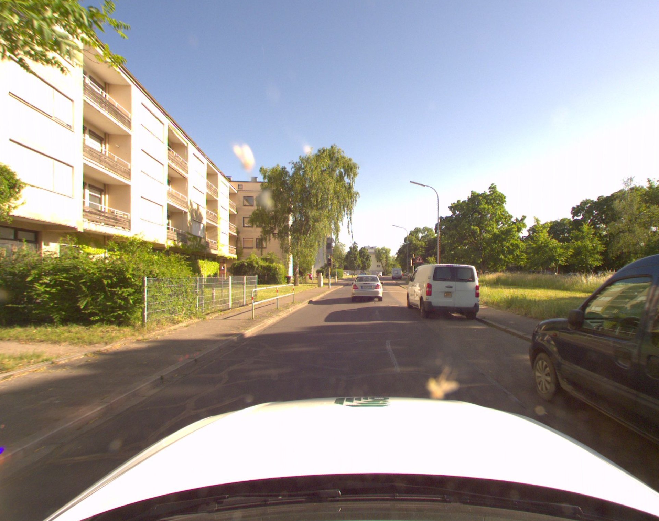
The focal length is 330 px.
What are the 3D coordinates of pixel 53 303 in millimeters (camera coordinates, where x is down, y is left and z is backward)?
(988, 6295, -8239)

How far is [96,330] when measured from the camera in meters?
7.74

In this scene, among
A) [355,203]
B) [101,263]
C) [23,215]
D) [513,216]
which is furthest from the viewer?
[513,216]

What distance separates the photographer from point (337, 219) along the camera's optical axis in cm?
3133

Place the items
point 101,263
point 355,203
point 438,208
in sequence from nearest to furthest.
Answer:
point 101,263 → point 438,208 → point 355,203

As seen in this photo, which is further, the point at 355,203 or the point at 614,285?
the point at 355,203

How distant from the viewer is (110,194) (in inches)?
775

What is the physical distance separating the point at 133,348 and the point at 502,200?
48277 millimetres

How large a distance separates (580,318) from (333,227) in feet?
100

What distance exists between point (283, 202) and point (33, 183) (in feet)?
56.1

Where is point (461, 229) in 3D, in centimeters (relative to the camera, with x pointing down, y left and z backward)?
(-409, -1752, -4274)

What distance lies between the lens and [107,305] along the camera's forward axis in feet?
27.3

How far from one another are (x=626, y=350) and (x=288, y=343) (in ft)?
19.9

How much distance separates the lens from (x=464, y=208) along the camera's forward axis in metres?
45.9

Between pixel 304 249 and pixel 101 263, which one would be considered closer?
pixel 101 263

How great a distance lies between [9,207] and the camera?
40.2ft

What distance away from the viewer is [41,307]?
8299 millimetres

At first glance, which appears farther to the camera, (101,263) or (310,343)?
(101,263)

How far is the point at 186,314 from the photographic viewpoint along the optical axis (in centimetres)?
1016

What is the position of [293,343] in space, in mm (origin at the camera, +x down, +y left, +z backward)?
(1825, 769, -7484)

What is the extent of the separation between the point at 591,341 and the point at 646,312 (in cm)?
68

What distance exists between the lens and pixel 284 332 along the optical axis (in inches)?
352

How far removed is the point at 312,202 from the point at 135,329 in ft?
72.0
